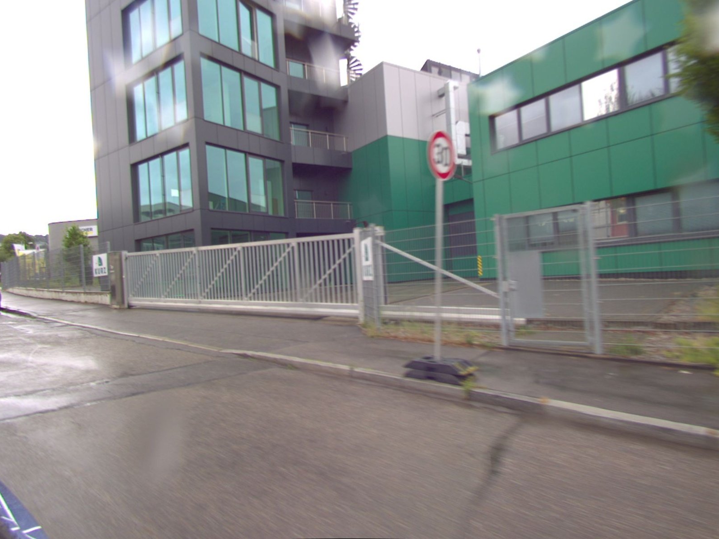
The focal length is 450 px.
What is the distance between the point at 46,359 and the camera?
7.94 metres

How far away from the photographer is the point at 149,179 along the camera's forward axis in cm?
2336

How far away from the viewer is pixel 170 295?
604 inches

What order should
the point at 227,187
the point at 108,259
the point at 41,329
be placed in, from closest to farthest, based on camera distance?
1. the point at 41,329
2. the point at 108,259
3. the point at 227,187

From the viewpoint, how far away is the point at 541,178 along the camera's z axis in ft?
53.4

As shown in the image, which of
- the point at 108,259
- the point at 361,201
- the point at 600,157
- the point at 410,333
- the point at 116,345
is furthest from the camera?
the point at 361,201

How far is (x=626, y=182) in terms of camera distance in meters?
14.0

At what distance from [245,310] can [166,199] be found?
12.1 metres

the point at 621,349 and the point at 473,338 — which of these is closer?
the point at 621,349

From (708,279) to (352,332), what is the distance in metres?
9.90

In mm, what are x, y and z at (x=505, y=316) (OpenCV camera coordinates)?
(2296, 726, 7110)

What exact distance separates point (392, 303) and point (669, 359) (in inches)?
172

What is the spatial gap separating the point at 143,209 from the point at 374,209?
12.8m

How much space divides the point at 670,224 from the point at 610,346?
9.41 m

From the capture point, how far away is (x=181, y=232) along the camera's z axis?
2160cm

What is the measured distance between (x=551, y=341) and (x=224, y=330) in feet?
23.8

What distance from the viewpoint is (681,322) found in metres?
6.79

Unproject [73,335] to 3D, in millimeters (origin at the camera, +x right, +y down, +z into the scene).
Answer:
(-7165, 1617, 11105)

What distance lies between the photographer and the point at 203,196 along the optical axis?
821 inches

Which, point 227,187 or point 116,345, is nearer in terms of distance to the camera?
point 116,345

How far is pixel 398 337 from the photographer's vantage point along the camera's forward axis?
8.38m

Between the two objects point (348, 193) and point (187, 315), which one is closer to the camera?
point (187, 315)

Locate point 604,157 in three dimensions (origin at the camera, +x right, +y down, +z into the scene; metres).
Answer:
(7.83, -3.49, 14.52)
